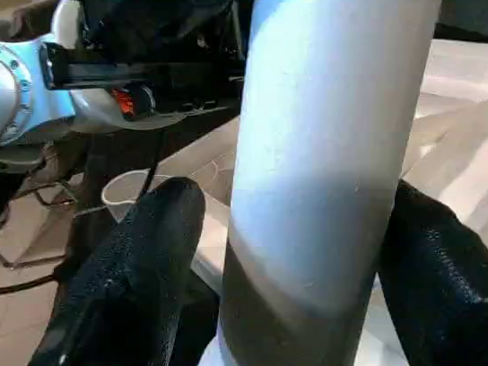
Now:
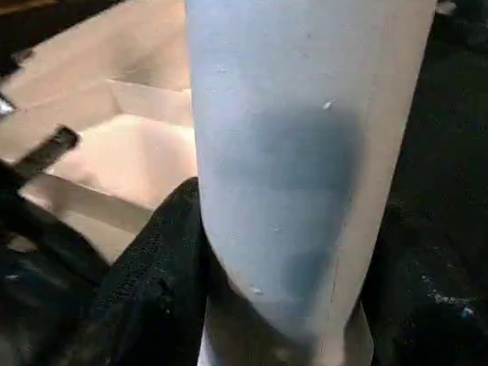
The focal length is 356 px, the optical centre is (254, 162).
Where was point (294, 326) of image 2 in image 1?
out of view
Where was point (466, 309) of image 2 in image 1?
on the gripper
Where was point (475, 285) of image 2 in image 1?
on the gripper
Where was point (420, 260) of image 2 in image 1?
on the gripper
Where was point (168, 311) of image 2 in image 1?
on the gripper
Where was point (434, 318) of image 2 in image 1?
on the gripper
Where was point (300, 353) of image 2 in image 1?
out of view
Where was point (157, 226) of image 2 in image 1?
on the gripper
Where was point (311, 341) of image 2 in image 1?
out of view
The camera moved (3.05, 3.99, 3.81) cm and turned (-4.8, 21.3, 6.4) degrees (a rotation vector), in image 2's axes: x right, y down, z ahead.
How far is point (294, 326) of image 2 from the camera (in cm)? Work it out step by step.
Match in image 1: out of view, so can't triangulate
Estimated depth: about 7.7 cm
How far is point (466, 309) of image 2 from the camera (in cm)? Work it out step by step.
Match in image 1: it moves with the camera, so can't triangulate
Estimated depth: about 6.0 cm
